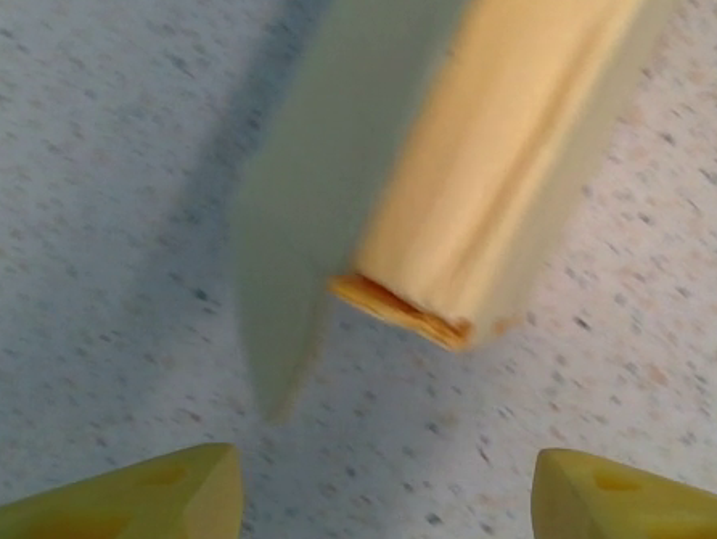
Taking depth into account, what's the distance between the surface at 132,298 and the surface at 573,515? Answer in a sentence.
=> It's about 0.185 meters.
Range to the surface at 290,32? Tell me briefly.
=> Approximately 0.215 meters.
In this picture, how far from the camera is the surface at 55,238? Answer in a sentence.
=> It's 0.238 meters away.
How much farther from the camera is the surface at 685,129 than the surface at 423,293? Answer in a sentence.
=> The surface at 685,129 sits 0.087 meters further back.
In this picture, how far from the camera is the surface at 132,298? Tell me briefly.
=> Close to 0.226 meters.
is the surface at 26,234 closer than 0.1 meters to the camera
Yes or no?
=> no
